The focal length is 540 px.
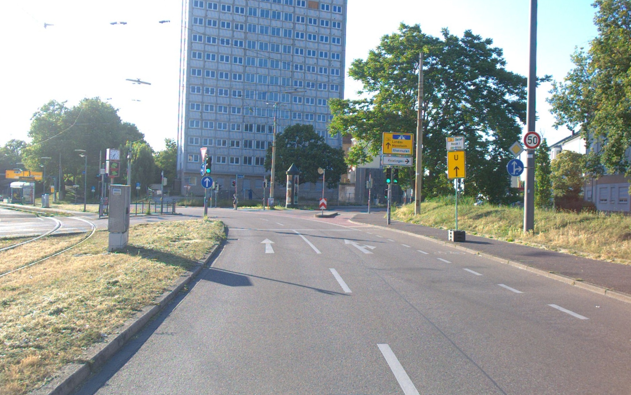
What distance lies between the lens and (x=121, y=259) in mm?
11666

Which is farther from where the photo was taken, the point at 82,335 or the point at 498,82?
the point at 498,82

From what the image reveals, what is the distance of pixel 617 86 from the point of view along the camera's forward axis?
81.4ft

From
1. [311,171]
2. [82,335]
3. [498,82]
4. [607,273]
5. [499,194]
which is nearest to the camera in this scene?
[82,335]

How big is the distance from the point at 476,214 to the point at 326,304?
19.4 m

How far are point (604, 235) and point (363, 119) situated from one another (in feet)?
127

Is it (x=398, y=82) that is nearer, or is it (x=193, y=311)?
(x=193, y=311)

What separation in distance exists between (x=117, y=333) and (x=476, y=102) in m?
49.0

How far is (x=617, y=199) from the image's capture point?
176 ft

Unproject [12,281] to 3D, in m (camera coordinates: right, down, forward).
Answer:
(-5.23, 1.38, 9.43)

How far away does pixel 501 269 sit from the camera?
469 inches

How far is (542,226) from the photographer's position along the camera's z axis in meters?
19.1

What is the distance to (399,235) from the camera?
70.8ft

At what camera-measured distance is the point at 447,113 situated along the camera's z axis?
49.2 metres

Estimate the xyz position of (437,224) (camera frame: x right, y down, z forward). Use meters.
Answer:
(6.15, 1.27, 27.15)

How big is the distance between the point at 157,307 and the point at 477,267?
7618 millimetres

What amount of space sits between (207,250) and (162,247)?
1.12 m

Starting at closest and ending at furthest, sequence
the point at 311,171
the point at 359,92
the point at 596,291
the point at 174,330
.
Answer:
the point at 174,330
the point at 596,291
the point at 359,92
the point at 311,171

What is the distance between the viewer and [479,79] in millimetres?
53198

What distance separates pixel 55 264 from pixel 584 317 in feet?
33.1

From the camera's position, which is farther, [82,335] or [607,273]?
[607,273]

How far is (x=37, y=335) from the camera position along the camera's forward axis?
17.7 feet

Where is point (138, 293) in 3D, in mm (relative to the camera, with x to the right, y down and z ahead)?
(-2497, 1293, 7674)
